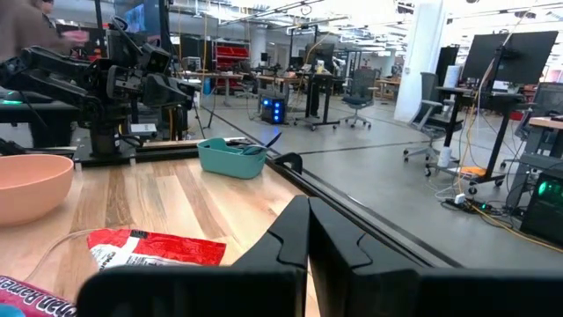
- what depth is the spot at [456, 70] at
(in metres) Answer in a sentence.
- The spot at [456, 70] has a depth from the camera of 3.039 m.
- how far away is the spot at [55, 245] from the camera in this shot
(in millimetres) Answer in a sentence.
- The camera is separated from the spot at [55, 245] by 379 mm.
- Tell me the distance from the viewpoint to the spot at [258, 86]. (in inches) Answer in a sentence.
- The depth of the spot at [258, 86] is 232.2 in.
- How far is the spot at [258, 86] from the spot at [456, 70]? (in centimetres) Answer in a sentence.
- In the real scene, the spot at [258, 86] and the spot at [456, 70] are separated by 374.3 cm, point to point.
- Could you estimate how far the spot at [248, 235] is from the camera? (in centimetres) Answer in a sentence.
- In this image, the depth of the spot at [248, 235] is roughly 43.9 cm.
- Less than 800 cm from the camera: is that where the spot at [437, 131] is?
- Yes.
